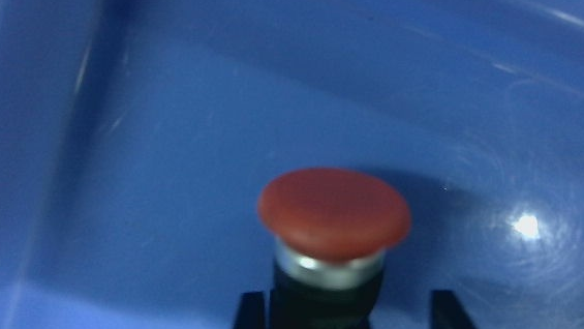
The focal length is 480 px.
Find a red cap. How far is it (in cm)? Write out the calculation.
Pixel: (331, 214)
Opposite edges: (259, 214), (409, 214)
Apparent span = 409 - 259 = 150 px
Actual span ≈ 3.7 cm
Distance from the camera = focal length * actual span / apparent span = 480 * 3.7 / 150 = 11.8 cm
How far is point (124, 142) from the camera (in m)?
0.150
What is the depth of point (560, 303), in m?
0.165
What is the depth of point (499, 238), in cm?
16.1
